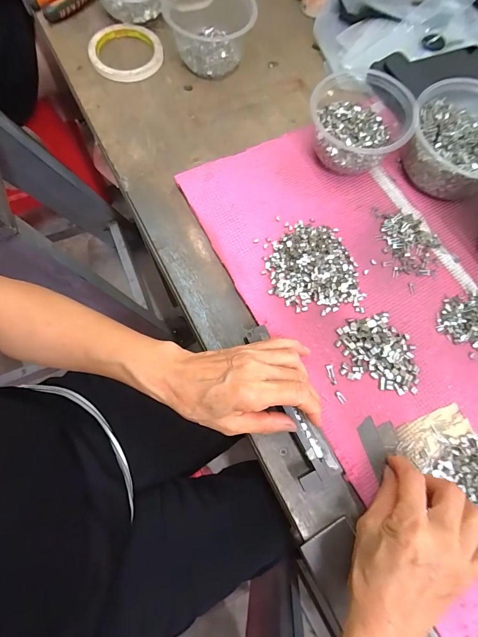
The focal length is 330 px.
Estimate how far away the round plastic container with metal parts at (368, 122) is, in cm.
39.1
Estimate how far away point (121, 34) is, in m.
0.443
